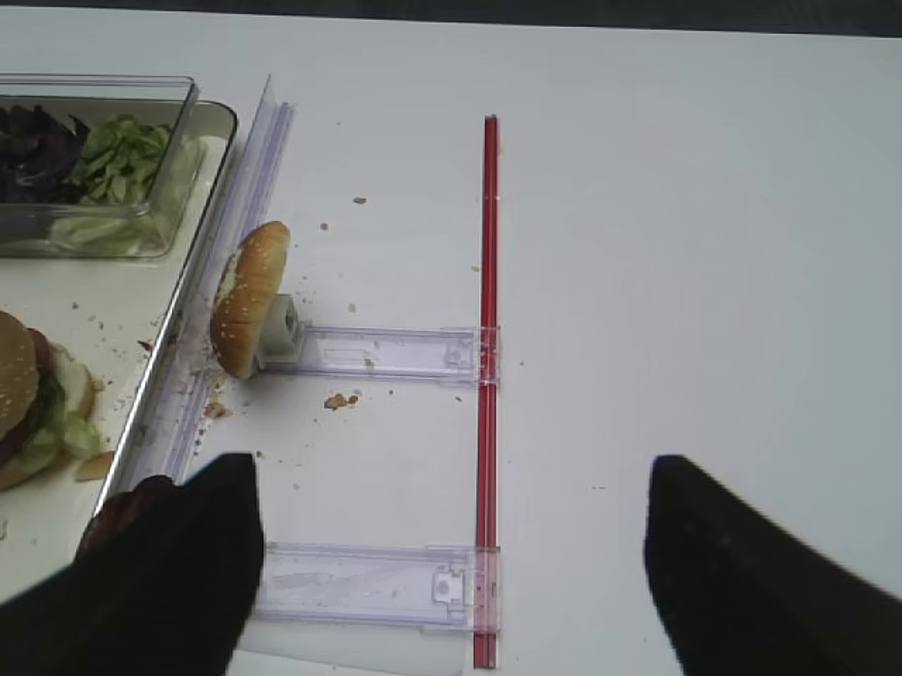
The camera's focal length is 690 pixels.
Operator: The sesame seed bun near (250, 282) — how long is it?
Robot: 0.078 m
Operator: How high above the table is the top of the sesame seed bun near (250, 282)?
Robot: 0.086 m
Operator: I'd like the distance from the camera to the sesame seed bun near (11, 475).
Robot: 0.345 m
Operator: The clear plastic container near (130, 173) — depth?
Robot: 0.468 m
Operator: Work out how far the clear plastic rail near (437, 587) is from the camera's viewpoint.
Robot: 0.329 m
